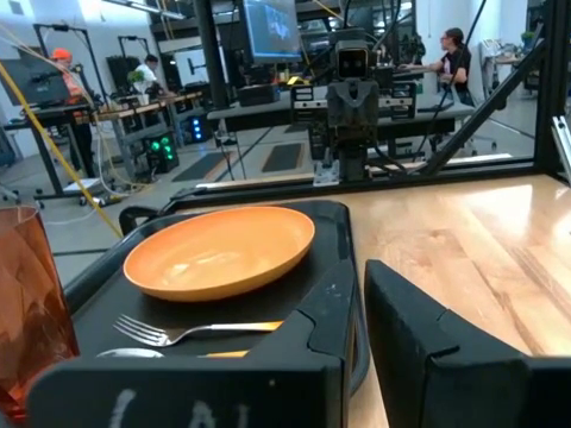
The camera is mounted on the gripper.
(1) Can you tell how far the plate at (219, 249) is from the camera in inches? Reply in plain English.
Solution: Looks like 23.4 inches.
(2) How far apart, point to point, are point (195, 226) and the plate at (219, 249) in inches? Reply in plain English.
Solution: Roughly 2.5 inches in a straight line.
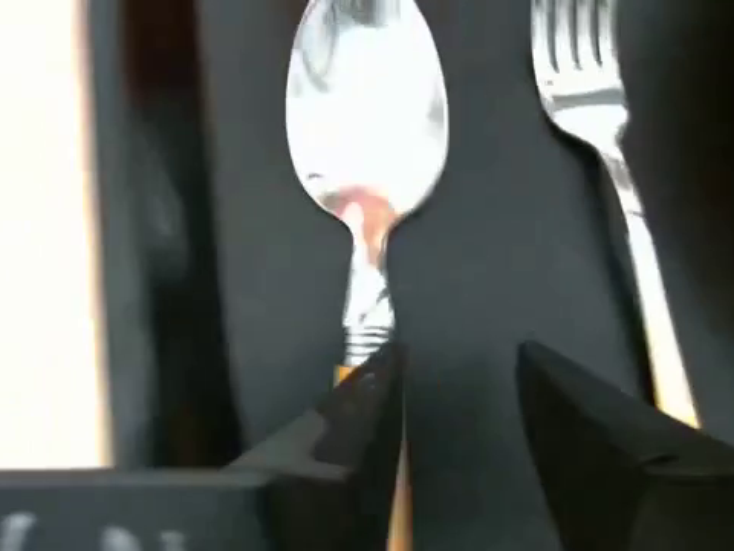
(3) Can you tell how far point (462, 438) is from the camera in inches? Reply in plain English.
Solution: Looks like 4.7 inches.
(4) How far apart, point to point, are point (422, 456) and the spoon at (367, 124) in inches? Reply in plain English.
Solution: Roughly 3.4 inches in a straight line.
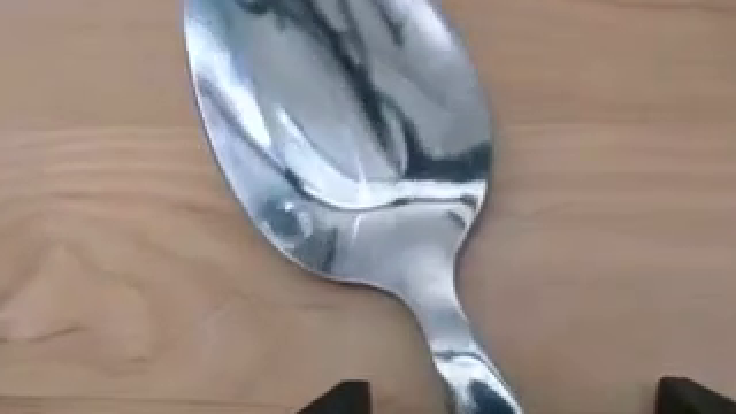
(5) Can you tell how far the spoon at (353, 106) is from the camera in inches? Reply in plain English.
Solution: Looks like 5.0 inches.
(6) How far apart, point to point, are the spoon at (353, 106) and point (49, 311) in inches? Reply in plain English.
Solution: Roughly 2.6 inches in a straight line.
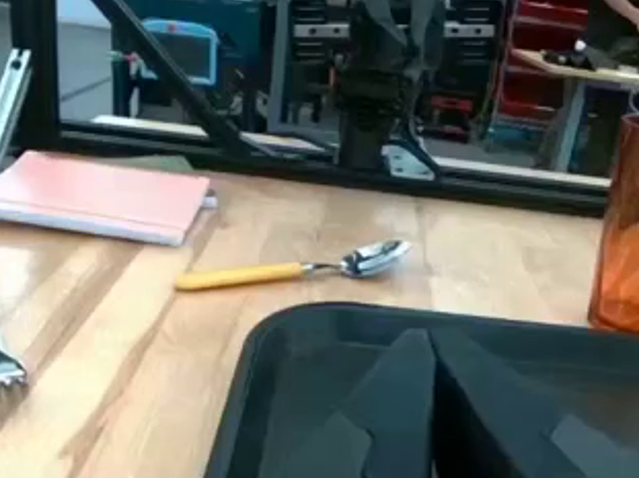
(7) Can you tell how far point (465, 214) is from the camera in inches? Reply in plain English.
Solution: Looks like 27.4 inches.
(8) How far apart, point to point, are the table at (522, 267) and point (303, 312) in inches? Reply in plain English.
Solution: Roughly 9.8 inches in a straight line.
